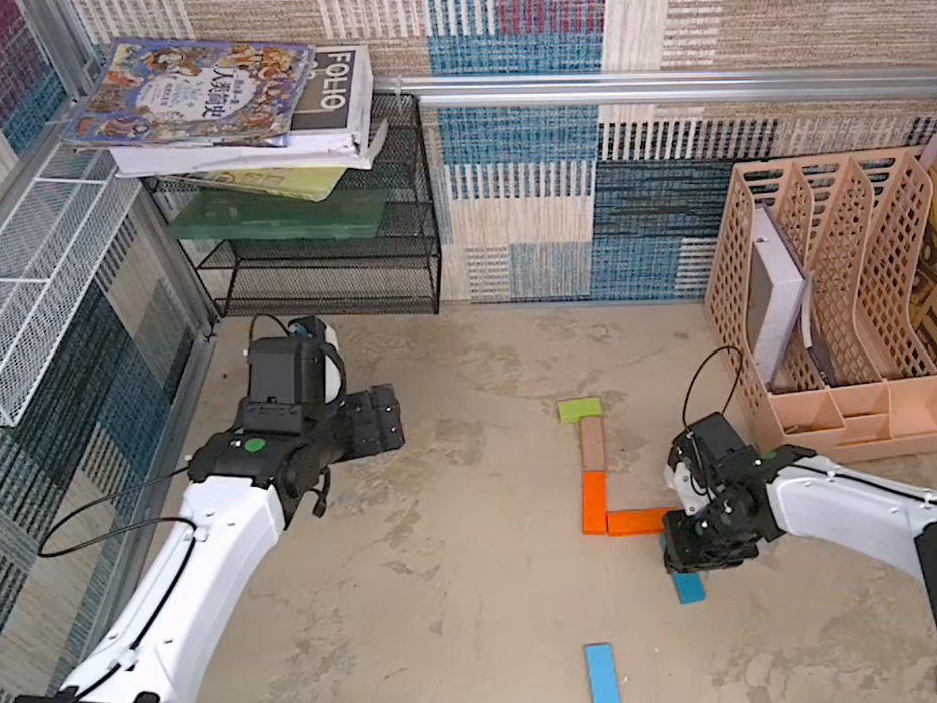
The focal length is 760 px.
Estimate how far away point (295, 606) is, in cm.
92.1
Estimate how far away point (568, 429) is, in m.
1.084
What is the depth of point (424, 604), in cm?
92.3
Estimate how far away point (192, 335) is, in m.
1.251
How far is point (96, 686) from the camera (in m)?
0.427
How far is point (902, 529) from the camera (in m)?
0.542
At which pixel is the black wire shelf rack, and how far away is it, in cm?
(248, 278), 121.0 cm
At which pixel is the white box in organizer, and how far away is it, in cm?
(775, 282), 96.0 cm
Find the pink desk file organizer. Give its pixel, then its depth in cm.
(824, 339), 115.0 cm
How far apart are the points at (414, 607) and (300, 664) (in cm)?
14.3
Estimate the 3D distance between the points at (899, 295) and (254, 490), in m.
0.930
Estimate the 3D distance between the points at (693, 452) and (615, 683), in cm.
28.0
